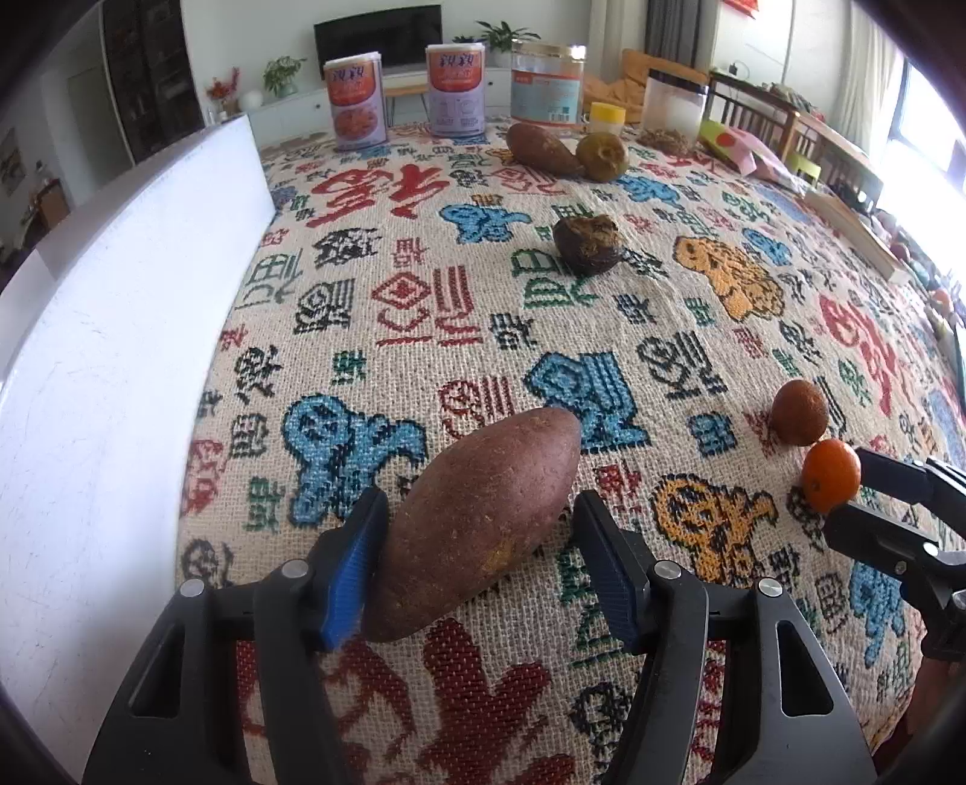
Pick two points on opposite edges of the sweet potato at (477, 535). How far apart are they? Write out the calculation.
Actual span ≈ 3.7 cm
Opposite edges: (426, 467), (505, 573)
Span in pixels = sqrt((505 - 426)^2 + (573 - 467)^2) = 132 px
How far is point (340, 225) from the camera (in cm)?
23.6
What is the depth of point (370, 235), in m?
0.226
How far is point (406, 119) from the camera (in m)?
2.002
